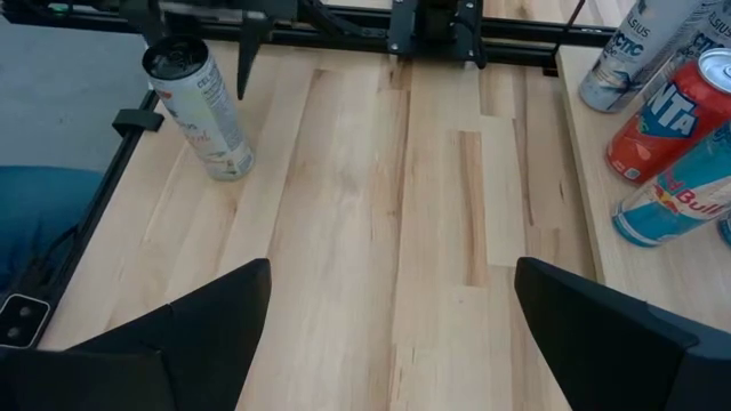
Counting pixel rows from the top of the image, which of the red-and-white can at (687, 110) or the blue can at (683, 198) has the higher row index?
The blue can
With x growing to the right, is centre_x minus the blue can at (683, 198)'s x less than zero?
Yes
